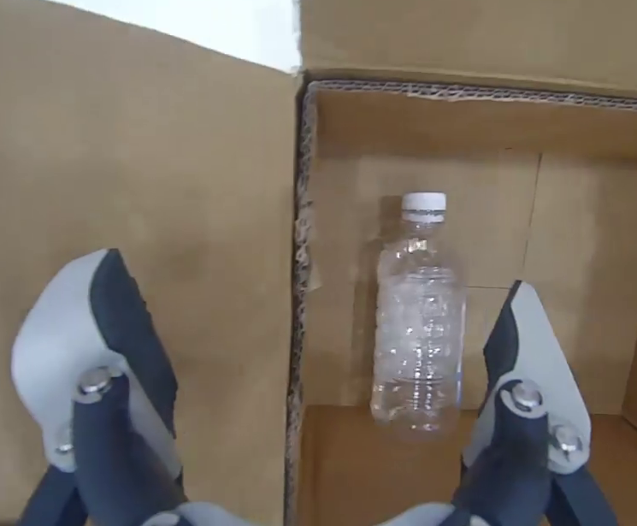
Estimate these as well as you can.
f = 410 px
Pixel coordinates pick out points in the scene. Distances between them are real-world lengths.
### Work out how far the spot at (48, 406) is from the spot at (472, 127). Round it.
23 centimetres

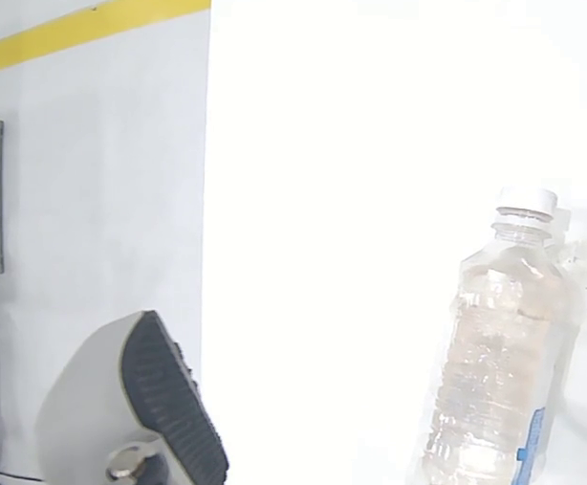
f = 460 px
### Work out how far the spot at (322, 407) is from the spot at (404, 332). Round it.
8 centimetres

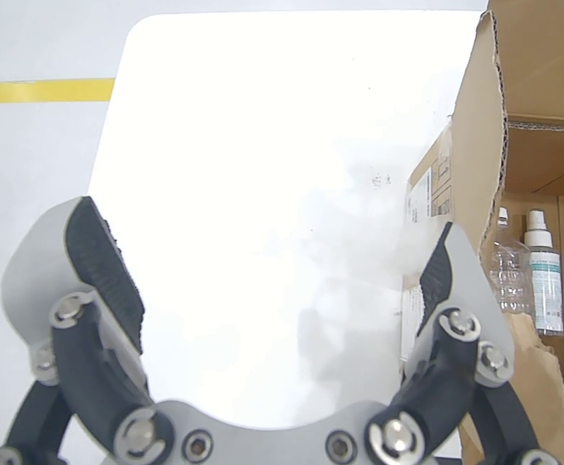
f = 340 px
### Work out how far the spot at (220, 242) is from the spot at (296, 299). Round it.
12 centimetres

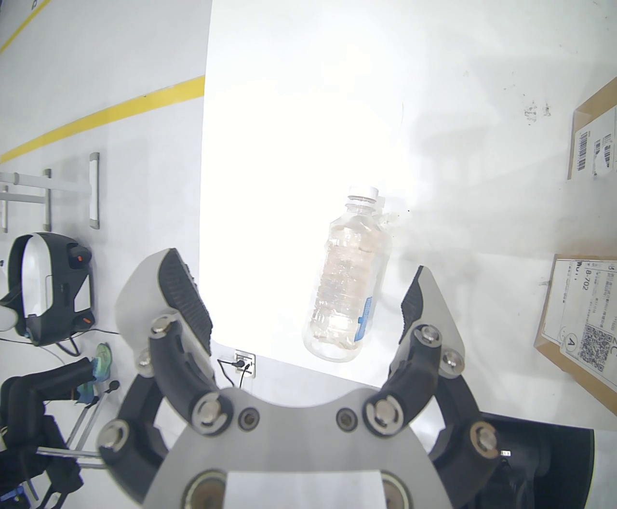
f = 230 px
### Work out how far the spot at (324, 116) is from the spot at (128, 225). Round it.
146 centimetres

